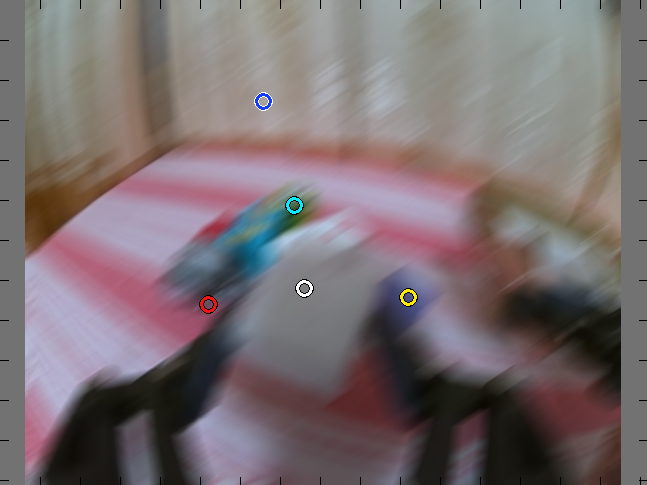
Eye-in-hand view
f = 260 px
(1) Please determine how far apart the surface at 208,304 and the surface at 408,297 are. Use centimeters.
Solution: 14.9
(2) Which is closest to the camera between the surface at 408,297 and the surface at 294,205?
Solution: surface at 408,297
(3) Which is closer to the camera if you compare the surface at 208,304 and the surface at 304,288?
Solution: surface at 304,288
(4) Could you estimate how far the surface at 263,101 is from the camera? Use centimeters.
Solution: 39.6
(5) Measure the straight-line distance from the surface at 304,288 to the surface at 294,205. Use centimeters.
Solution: 16.2
